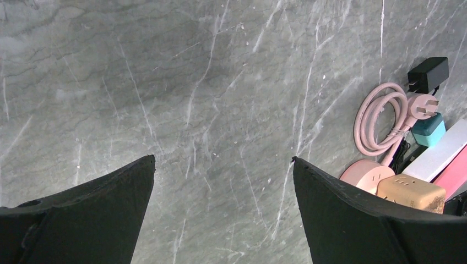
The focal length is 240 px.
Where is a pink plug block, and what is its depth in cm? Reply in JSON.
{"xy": [451, 179], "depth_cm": 41.0}
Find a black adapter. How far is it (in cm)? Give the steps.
Pixel: (428, 74)
Endpoints: (407, 76), (448, 76)
Size in the image = 448 - 407 = 41 px
Physical size: about 5.9 cm
Depth = focal length * physical size / size in the image = 240 * 5.9 / 41 = 34.5 cm
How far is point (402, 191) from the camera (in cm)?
31.1
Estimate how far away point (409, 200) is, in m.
0.301
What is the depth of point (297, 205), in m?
0.329
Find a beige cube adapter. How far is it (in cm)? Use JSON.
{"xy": [404, 190], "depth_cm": 31.1}
